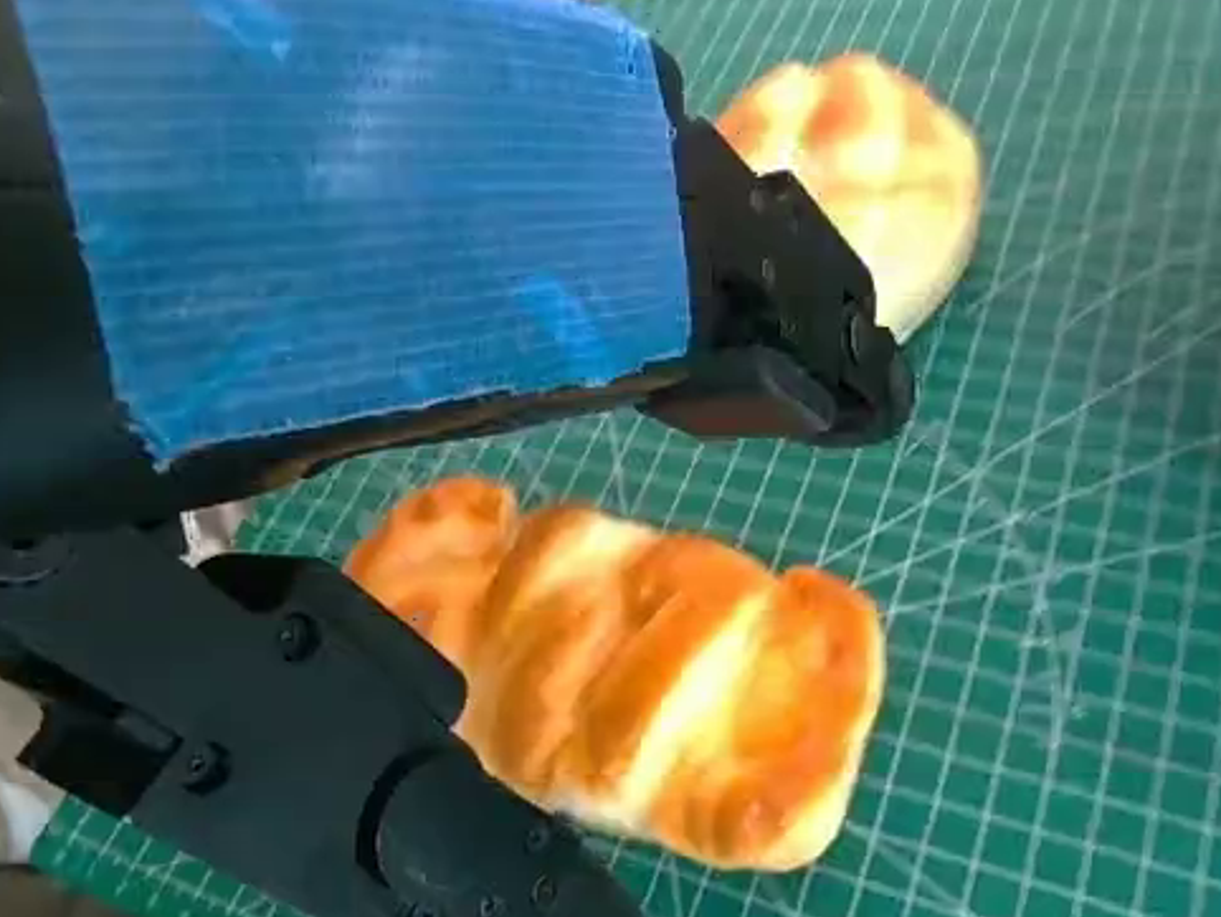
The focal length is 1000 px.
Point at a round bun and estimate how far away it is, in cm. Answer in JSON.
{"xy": [862, 173], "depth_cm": 23.3}
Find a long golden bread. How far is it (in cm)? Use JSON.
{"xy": [649, 677], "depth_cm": 16.3}
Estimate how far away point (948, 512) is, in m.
0.230
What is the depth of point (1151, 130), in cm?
28.0
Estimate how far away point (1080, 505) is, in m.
0.223
